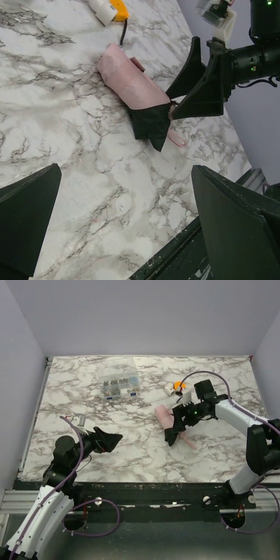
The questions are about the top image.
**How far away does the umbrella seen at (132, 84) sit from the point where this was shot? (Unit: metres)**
About 0.384 metres.

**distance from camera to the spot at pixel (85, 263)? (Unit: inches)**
Roughly 10.7 inches from the viewpoint.

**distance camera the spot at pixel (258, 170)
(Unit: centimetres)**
Approximately 79.5 centimetres.

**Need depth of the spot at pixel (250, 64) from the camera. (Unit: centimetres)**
33.7 centimetres or so.

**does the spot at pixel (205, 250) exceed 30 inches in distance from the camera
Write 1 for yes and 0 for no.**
0

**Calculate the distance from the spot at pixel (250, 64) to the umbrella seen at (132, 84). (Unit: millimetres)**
Somewhere around 182 millimetres.

